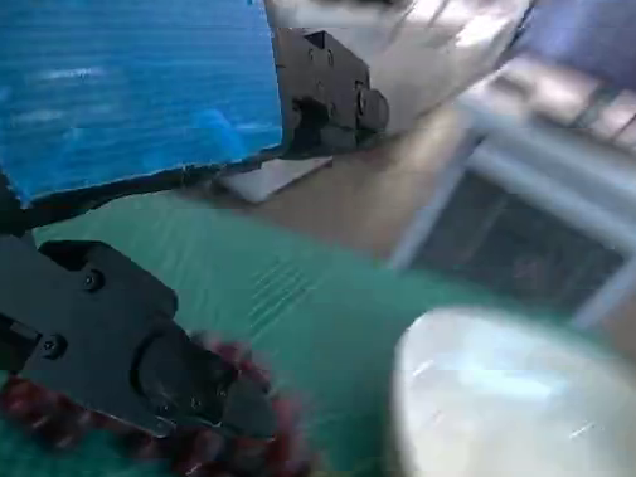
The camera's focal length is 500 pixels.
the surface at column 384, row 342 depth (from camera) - 43.3 centimetres
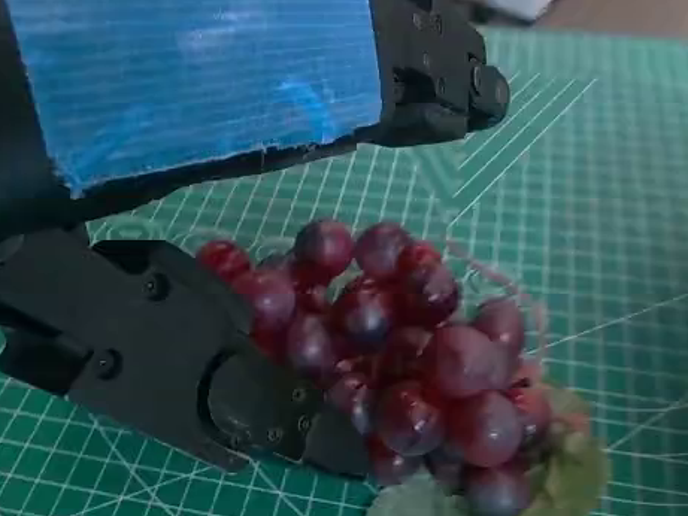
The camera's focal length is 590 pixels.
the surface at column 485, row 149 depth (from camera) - 30.1 centimetres
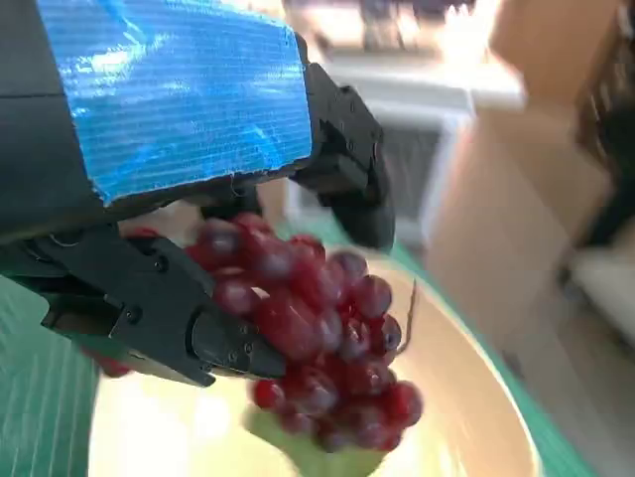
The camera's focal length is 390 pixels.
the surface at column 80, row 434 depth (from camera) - 26.5 centimetres
